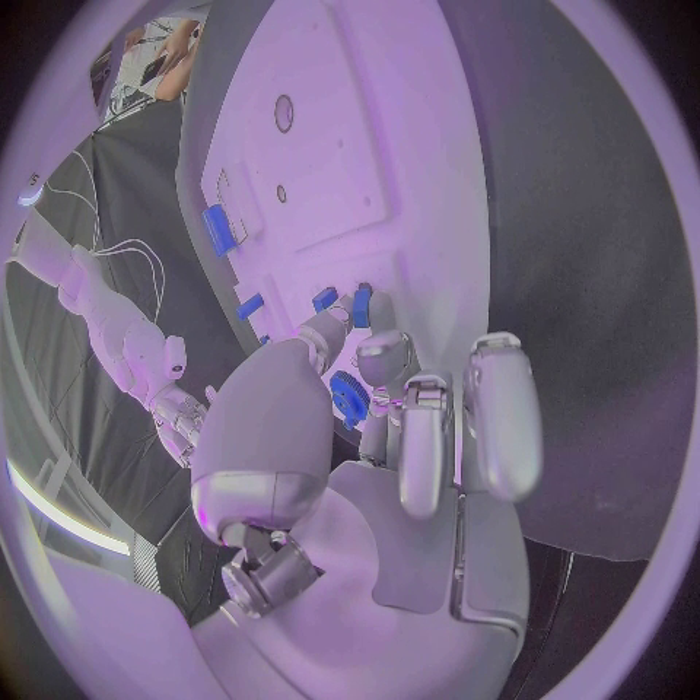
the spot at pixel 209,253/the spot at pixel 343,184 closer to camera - the spot at pixel 343,184
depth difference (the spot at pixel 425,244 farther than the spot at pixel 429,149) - 1 inch
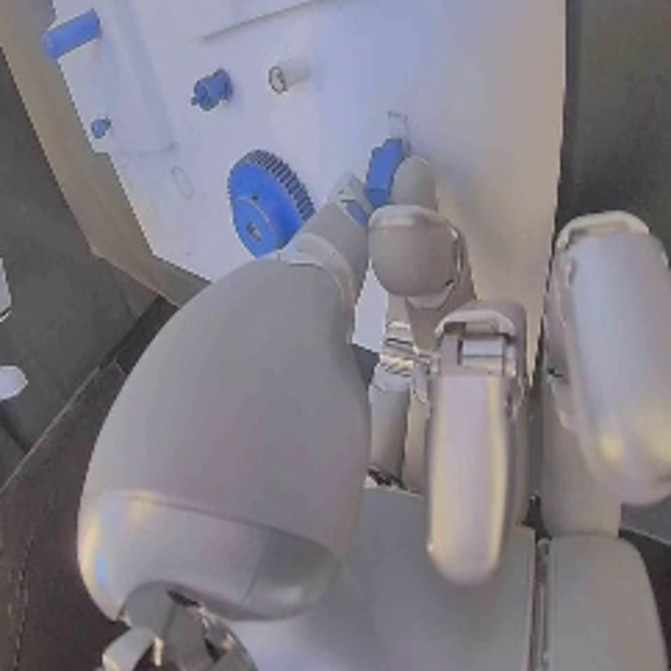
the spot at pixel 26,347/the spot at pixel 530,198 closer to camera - the spot at pixel 530,198
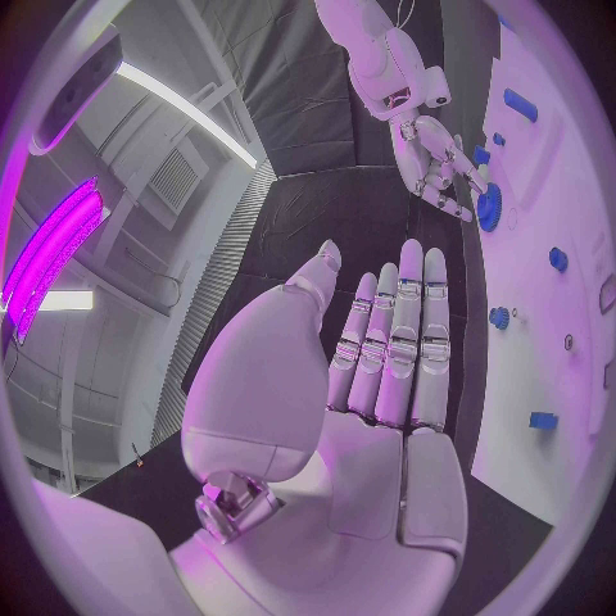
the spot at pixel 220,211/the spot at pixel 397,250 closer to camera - the spot at pixel 397,250
